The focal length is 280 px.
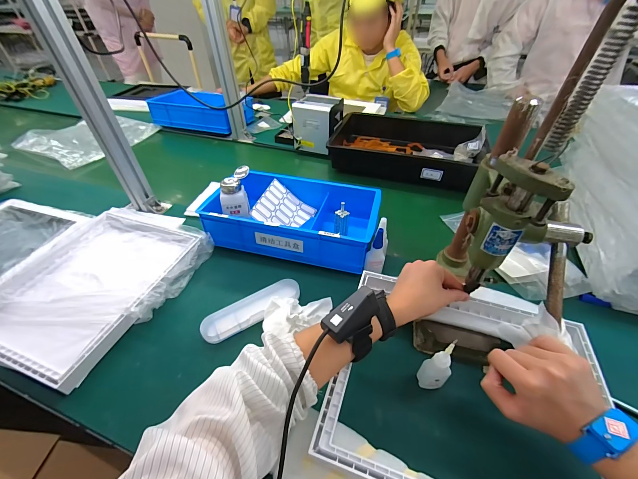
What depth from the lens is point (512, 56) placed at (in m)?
1.166

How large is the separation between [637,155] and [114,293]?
0.893 metres

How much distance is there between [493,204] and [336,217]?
317mm

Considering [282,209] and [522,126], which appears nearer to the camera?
[522,126]

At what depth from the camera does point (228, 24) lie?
1.573 metres

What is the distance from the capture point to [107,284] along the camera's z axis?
534 mm

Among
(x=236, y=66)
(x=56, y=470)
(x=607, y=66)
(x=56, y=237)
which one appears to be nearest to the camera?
(x=607, y=66)

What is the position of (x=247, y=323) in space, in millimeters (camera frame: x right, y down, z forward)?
(-120, 142, 478)

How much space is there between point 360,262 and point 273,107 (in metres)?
0.948

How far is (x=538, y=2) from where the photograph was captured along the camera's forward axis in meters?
1.063

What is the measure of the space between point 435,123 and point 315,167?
0.492 meters

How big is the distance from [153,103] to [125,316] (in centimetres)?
85.3

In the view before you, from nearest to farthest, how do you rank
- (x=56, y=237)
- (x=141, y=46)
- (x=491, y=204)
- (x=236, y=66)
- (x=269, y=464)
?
(x=269, y=464) < (x=491, y=204) < (x=56, y=237) < (x=236, y=66) < (x=141, y=46)

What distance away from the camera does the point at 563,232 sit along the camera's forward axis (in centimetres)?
34.0

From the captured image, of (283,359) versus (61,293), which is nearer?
(283,359)

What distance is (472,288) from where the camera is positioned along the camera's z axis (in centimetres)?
42.3

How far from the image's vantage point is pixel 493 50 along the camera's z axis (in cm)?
125.2

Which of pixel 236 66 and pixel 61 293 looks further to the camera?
pixel 236 66

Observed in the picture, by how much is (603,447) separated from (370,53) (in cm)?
128.5

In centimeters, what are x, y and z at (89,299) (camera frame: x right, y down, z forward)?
(-41.6, 10.8, 51.3)

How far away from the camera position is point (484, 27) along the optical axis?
1.268 meters

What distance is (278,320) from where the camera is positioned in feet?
1.514

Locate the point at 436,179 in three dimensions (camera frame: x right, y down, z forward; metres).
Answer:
(0.308, -0.158, 0.743)
